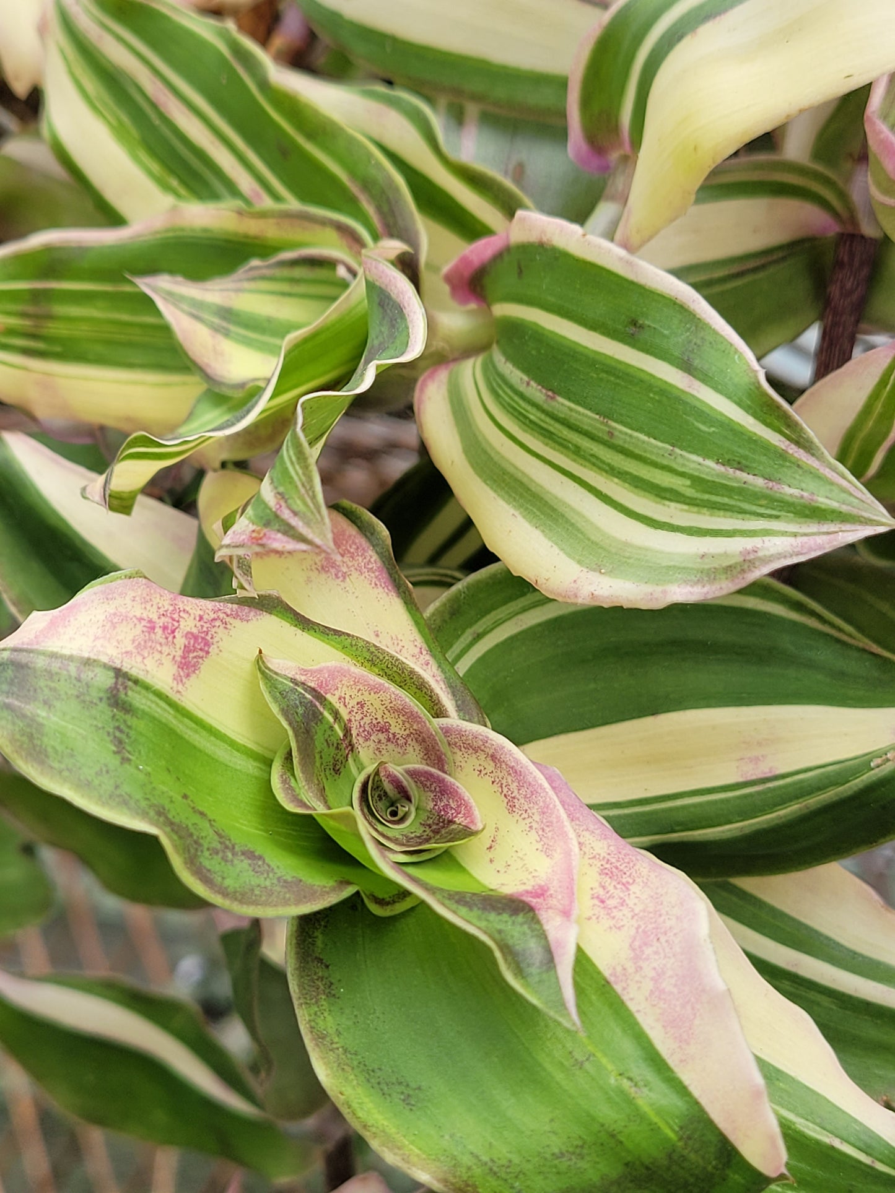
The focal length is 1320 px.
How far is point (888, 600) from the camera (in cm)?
16.4
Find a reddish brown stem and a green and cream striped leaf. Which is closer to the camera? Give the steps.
Reddish brown stem: at (845, 301), depth ≈ 18.1 cm
Green and cream striped leaf: at (321, 409), depth ≈ 13.6 cm
Compare the depths: 13.6 < 18.1
Answer: green and cream striped leaf
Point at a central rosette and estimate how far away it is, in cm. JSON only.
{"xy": [433, 813], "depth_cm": 13.3}
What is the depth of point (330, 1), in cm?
19.4
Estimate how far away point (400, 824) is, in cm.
13.3
